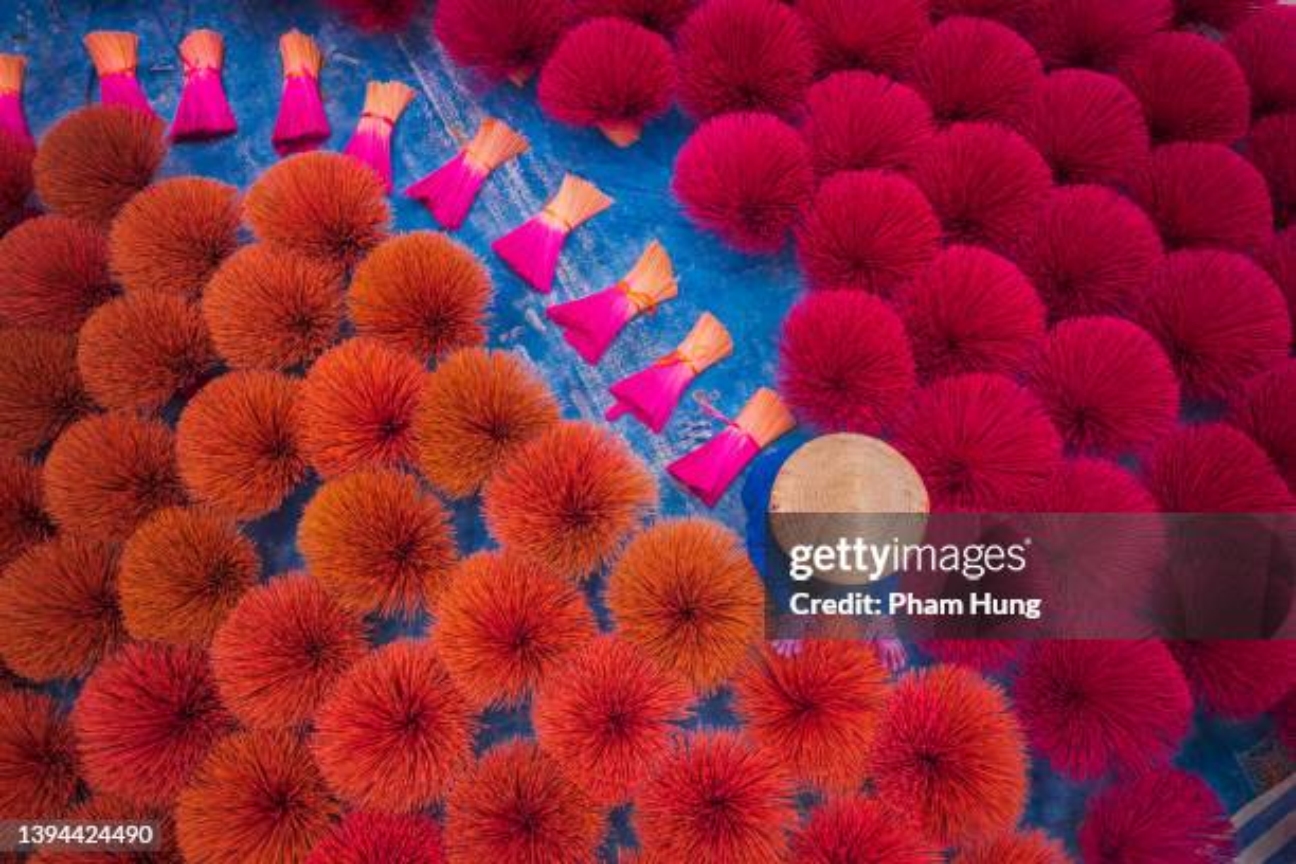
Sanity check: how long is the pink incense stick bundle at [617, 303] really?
~0.35 m.

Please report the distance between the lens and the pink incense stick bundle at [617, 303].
~3.23 m.

